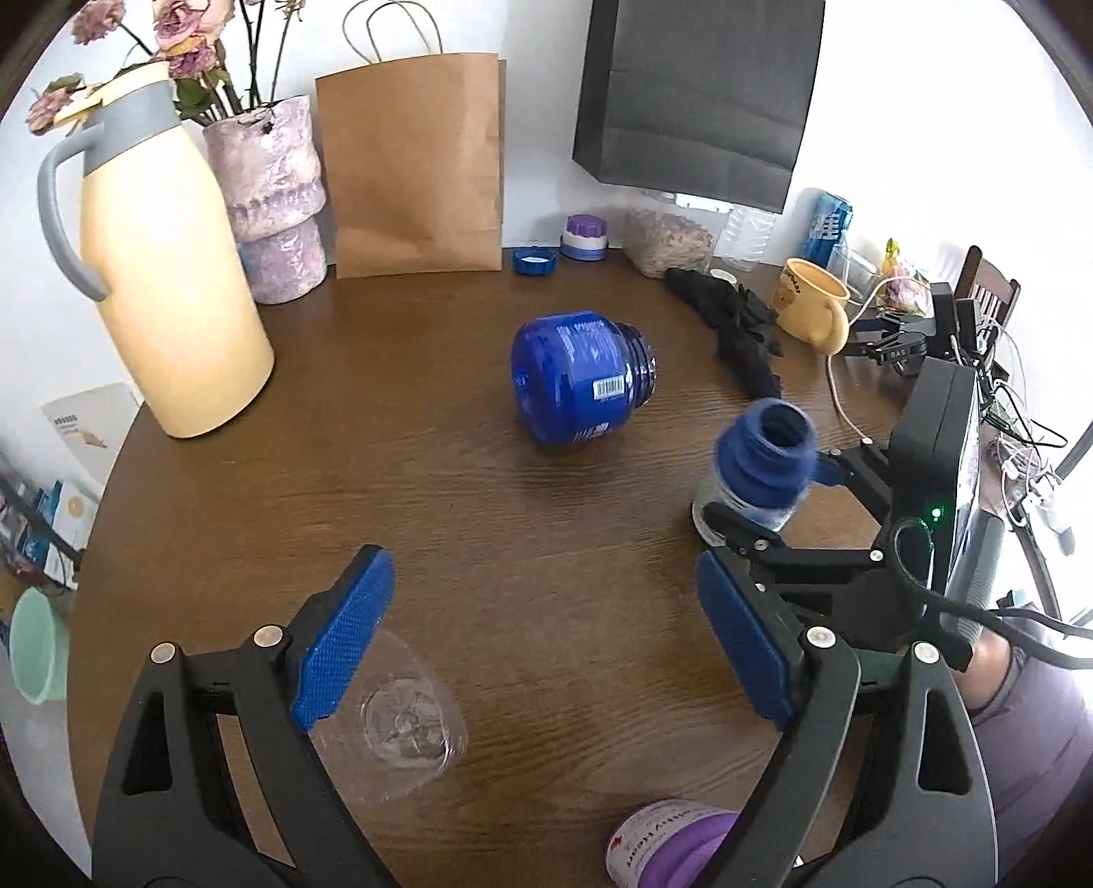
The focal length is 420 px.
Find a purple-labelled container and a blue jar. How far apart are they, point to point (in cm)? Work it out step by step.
Purple-labelled container: pixel (586, 232), depth ≈ 45.8 cm
Blue jar: pixel (582, 371), depth ≈ 23.2 cm
Gap in the image plane ≈ 21.3 cm
Depth gap = 45.8 − 23.2 = 22.6 cm
Distance = √(gap in the image plane² + depth gap²) = √(21.3² + 22.6²) = 31.1 cm
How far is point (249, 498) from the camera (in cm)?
23.5
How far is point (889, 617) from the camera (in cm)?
11.7
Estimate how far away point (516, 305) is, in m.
0.404
